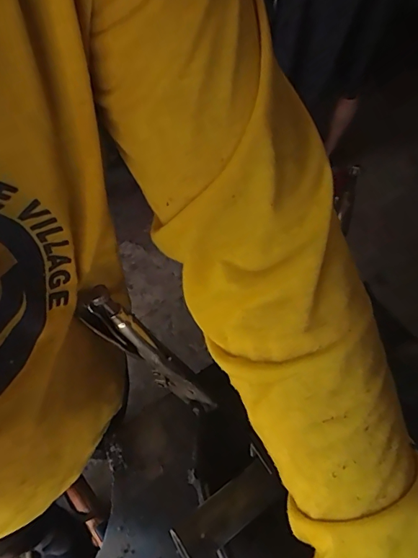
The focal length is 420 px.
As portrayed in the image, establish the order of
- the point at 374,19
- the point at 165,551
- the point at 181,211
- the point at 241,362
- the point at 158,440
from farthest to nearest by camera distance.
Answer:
the point at 374,19, the point at 158,440, the point at 165,551, the point at 241,362, the point at 181,211

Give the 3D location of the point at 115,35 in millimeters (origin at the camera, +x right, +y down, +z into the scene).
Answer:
(-38, -98, 171)

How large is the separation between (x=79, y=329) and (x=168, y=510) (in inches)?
7.16

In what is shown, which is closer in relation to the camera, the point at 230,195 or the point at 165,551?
the point at 230,195

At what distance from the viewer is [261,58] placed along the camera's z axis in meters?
0.196

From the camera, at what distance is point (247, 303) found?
222 millimetres

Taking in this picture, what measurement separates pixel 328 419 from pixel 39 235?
177 mm

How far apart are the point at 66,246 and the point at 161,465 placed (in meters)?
0.237

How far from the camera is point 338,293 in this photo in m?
0.215

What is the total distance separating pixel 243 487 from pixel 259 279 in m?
0.216

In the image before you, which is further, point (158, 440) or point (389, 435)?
point (158, 440)

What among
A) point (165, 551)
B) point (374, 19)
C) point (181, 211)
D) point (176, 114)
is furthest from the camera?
point (374, 19)

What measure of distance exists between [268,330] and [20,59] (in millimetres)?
159

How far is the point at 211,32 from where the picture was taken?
0.585 feet

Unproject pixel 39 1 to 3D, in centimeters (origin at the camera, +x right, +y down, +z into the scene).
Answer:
(-6.0, -9.8, 15.0)

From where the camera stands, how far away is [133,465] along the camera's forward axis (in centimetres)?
37.5

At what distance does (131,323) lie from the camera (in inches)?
11.65

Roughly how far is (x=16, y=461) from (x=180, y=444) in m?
0.156

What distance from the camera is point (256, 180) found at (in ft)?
0.642

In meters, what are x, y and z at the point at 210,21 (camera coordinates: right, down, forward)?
(0.001, -0.107, 0.176)

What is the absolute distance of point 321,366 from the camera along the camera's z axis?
0.209m

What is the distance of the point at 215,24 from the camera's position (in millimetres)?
178

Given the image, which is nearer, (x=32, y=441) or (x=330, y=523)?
(x=330, y=523)
